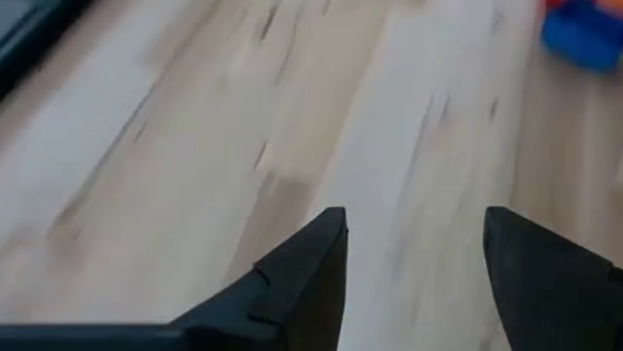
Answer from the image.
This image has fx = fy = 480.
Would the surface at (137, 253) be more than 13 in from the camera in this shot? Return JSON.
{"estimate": false}
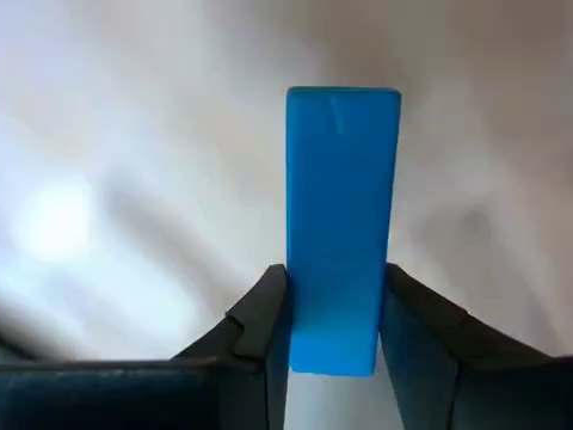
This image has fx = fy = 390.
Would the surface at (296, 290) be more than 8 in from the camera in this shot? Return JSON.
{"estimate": false}
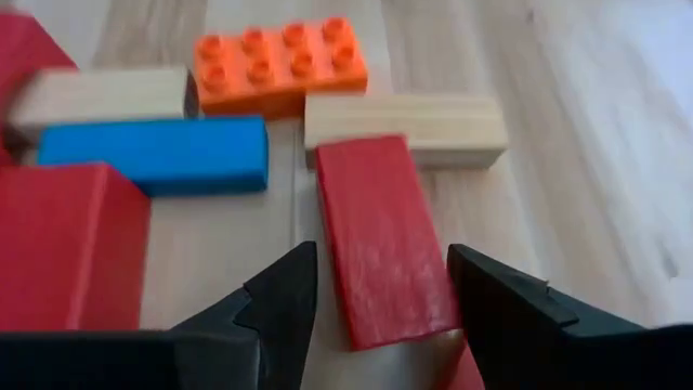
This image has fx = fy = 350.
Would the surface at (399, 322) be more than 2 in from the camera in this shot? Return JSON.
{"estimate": true}
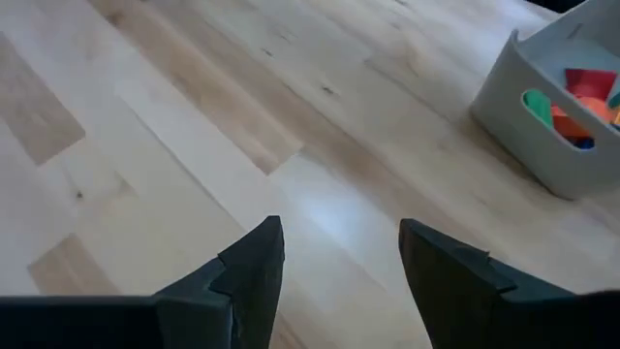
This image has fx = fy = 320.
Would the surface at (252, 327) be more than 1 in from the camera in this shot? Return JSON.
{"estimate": true}
